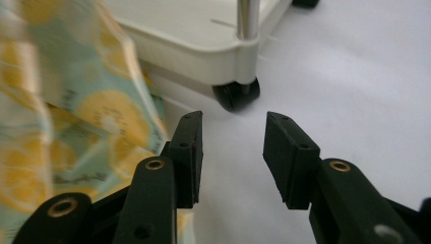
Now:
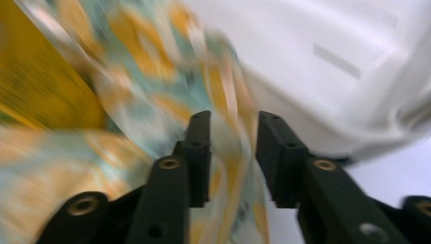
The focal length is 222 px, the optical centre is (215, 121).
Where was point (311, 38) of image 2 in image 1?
[210, 13]
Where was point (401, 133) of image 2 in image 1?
[240, 42]
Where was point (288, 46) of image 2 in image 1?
[193, 23]
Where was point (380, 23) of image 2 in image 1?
out of view
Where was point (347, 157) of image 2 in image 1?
[236, 82]
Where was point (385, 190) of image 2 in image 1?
[292, 112]
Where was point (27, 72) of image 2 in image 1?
out of view
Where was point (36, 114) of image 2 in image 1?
out of view
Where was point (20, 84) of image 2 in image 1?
out of view
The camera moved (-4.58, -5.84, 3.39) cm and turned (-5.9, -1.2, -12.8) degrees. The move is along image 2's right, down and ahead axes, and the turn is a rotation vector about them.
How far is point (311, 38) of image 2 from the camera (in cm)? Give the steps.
Same point in image 1: (210, 13)
Lens distortion: small
Without the rotation = (210, 13) rotated by (5.9, 1.2, 12.8) degrees = (243, -15)
Shift in x = 243 - 311 = -68 px
Pixels from centre = 243 - 215 = 28 px
Depth = (focal length × move right - pixels from centre × move ahead) / shift = (222 × (-4.58) - 28 × 3.39) / (-68) = (-1016.76 - 94.92) / (-68) = -1111.68 / (-68) = 16.3 cm
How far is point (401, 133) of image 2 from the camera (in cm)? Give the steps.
Same point in image 1: (240, 42)
Lens distortion: small
Without the rotation = (240, 42) rotated by (5.9, 1.2, 12.8) degrees = (266, 24)
Shift in x = 266 - 401 = -135 px
Pixels from centre = 266 - 215 = 51 px
Depth = (focal length × move right - pixels from centre × move ahead) / shift = (222 × (-4.58) - 51 × 3.39) / (-135) = (-1016.76 - 172.89) / (-135) = -1189.65 / (-135) = 8.8 cm
